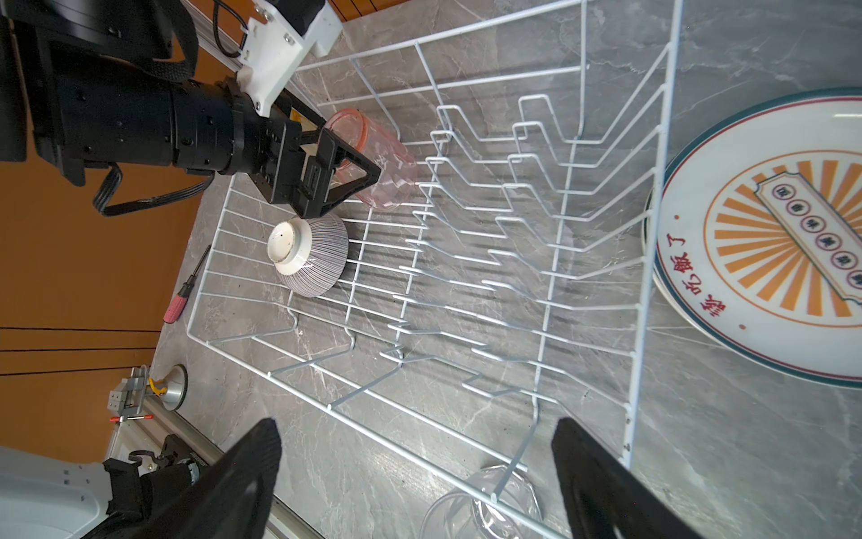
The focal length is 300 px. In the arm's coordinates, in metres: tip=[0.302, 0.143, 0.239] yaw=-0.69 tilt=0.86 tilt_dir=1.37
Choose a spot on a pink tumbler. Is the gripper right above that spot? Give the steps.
Pink tumbler: at (382, 158)
Going straight down, the gripper lands at: (529, 376)
Error right in the image ≈ -0.115 m
Error up in the image ≈ 0.203 m
Image right, in the arm's axes = (cos(yaw), sin(yaw)) = (cos(-0.69), sin(-0.69)) = (0.771, -0.637)
Image up, in the arm's axes = (-sin(yaw), cos(yaw)) = (0.637, 0.771)
Move = error right × image right + error up × image up = -0.115 × (0.771, -0.637) + 0.203 × (0.637, 0.771) = (0.041, 0.230) m
Goal = tip + move = (0.302, 0.143) + (0.041, 0.230) = (0.343, 0.373) m
Distance to move = √(0.041² + 0.230²) = 0.234 m
Lined up (within 0.02 m)? 0.234 ≥ 0.02, so no
